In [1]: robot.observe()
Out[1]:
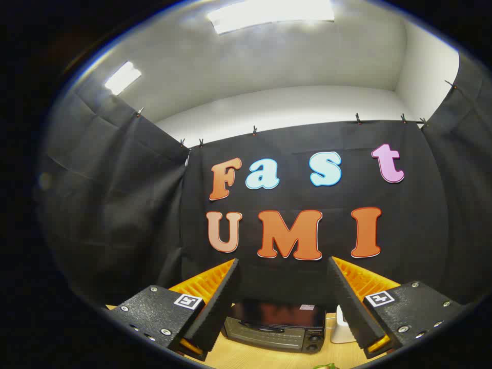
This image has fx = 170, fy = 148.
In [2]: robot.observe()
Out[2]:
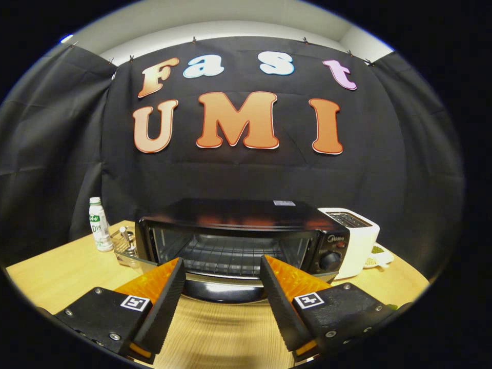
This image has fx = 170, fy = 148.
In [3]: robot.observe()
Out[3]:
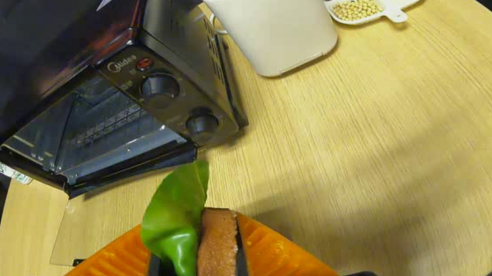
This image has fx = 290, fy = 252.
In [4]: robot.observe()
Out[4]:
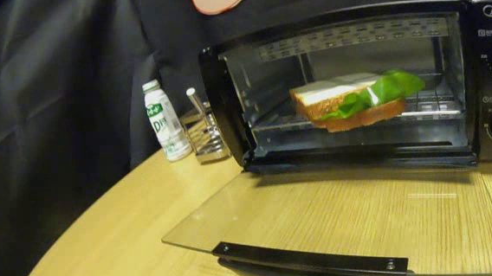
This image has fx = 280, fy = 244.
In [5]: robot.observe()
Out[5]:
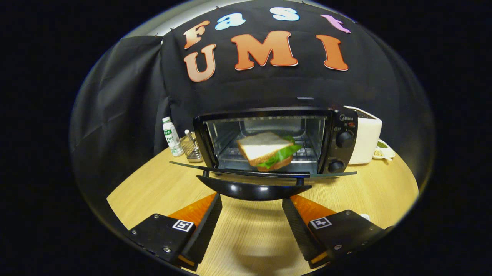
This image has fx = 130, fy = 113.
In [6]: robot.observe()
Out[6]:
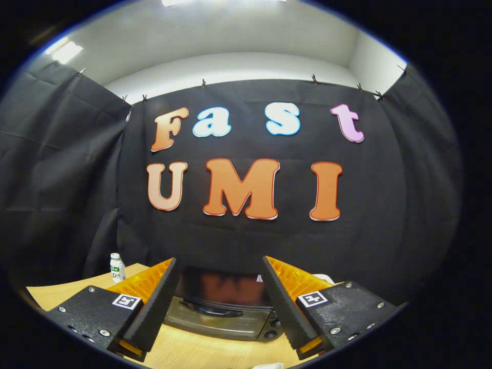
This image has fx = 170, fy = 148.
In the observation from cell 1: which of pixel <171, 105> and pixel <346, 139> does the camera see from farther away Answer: Pixel <171, 105>
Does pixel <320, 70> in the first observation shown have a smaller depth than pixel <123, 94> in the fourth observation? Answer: Nope
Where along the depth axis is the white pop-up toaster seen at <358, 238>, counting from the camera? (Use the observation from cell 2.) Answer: Around 26.3cm
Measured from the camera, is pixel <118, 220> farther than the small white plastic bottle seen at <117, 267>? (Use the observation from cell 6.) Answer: Yep
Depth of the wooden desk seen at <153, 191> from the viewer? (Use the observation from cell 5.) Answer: Around 27.5cm
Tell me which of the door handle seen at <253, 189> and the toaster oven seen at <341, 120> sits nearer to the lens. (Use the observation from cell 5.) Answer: The door handle
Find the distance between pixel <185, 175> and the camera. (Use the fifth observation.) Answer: Around 33.4cm
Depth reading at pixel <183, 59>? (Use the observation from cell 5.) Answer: Around 57.9cm
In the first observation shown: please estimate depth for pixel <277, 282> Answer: Around 70.0cm
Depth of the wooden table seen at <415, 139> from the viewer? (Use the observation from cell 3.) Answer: Around 26.5cm
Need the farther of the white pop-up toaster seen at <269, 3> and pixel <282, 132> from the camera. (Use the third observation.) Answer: Pixel <282, 132>
